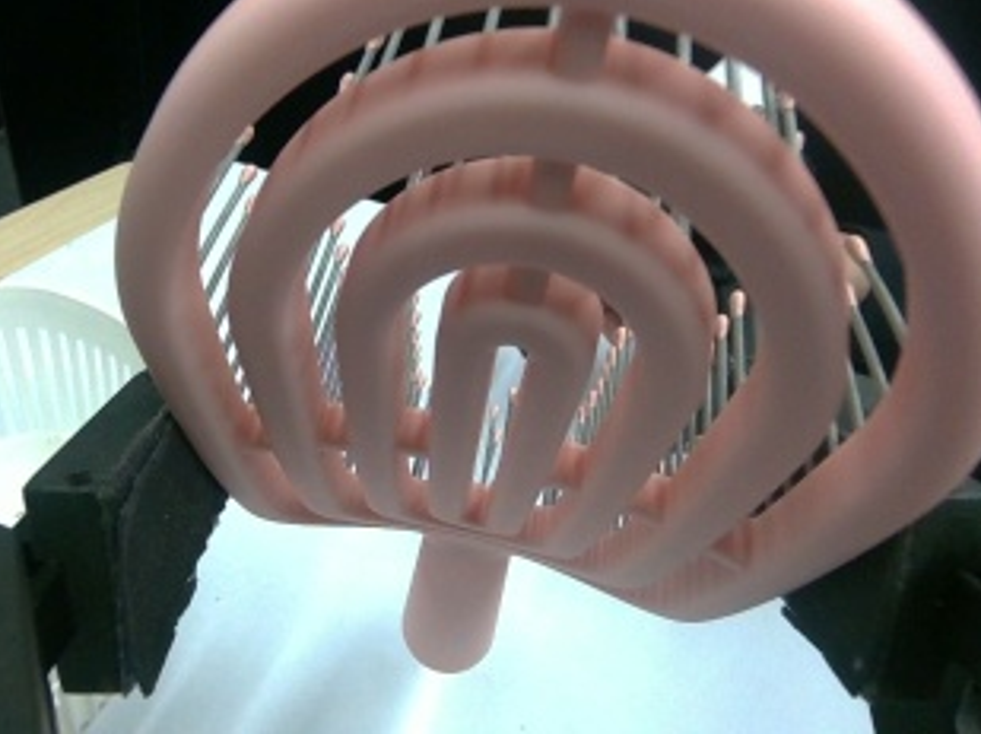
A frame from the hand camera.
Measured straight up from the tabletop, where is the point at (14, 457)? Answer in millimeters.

35 millimetres

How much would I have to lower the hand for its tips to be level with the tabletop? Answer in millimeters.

179 millimetres

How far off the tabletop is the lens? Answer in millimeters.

247 millimetres

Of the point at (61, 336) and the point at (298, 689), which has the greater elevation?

The point at (61, 336)

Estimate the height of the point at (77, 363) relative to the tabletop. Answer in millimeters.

80 millimetres

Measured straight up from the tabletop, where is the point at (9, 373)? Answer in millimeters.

73 millimetres

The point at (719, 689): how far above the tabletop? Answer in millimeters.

0 millimetres

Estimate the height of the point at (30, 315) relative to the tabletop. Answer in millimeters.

99 millimetres

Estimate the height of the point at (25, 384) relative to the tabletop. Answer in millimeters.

67 millimetres

